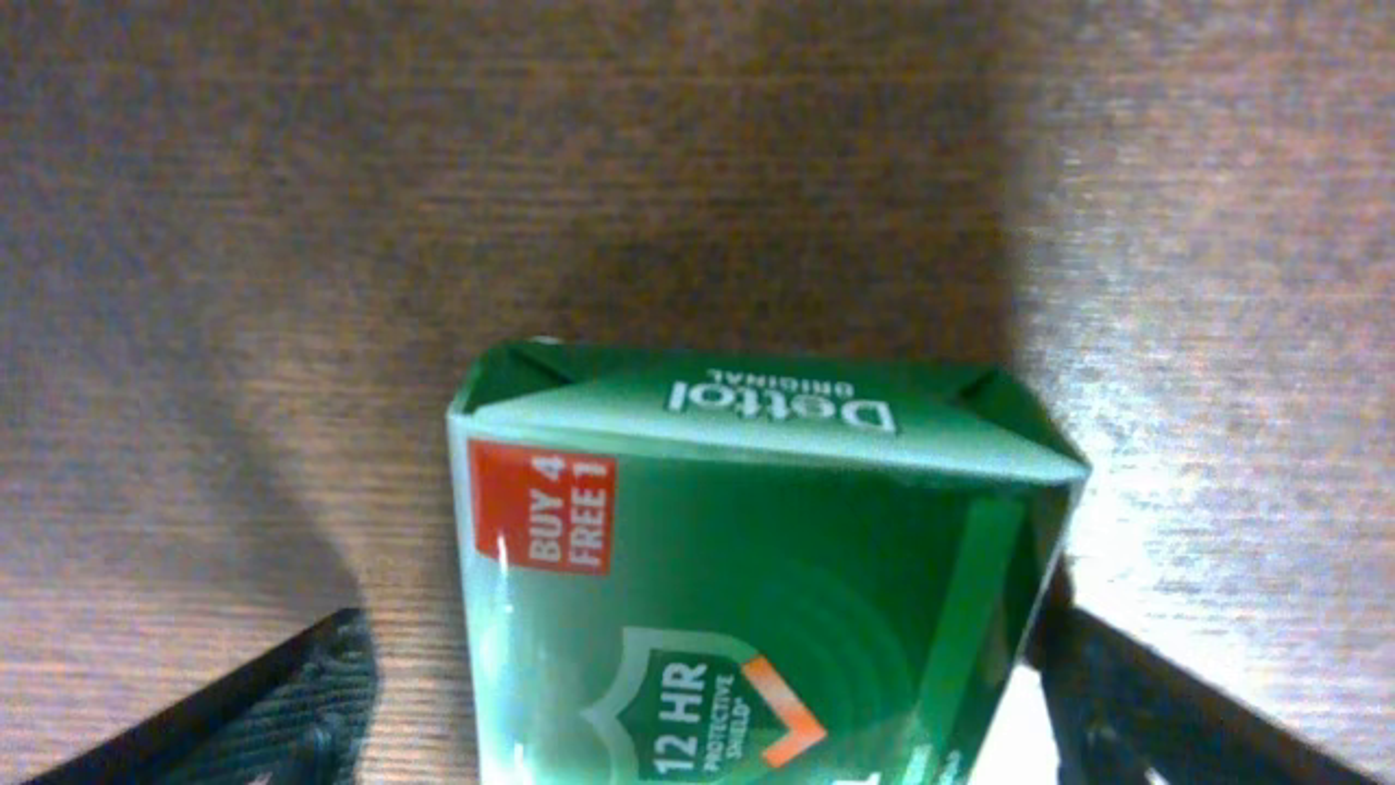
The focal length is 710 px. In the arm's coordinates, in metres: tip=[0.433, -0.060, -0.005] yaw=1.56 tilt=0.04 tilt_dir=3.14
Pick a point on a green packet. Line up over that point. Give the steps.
Green packet: at (763, 526)
Where the gripper would land: (689, 633)
Error right in the picture ~ 0.007 m
Error up in the picture ~ 0.035 m
Picture right, in the arm's axes = (cos(yaw), sin(yaw)) = (cos(1.56), sin(1.56)) = (0.011, 1.000)
Picture up, in the arm's axes = (-sin(yaw), cos(yaw)) = (-1.000, 0.011)
Move = error right * picture right + error up * picture up = 0.007 * (0.011, 1.000) + 0.035 * (-1.000, 0.011) = (-0.035, 0.007) m
Target = tip + move = (0.433, -0.060) + (-0.035, 0.007) = (0.398, -0.053) m
Distance to move = sqrt((-0.035)**2 + 0.007**2) = 0.036 m
Lined up already (within 0.02 m)? 0.036 >= 0.02, so no
